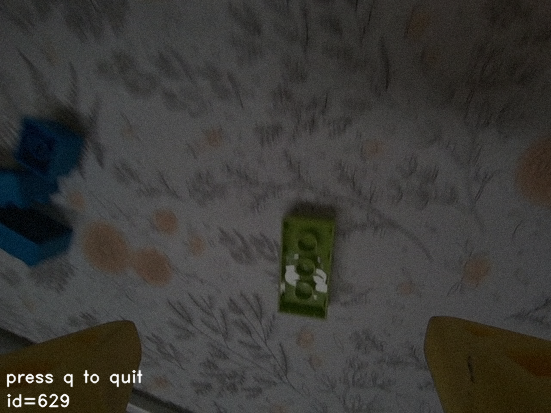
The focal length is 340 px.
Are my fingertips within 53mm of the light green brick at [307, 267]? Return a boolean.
False
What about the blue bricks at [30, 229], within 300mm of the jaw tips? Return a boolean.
True
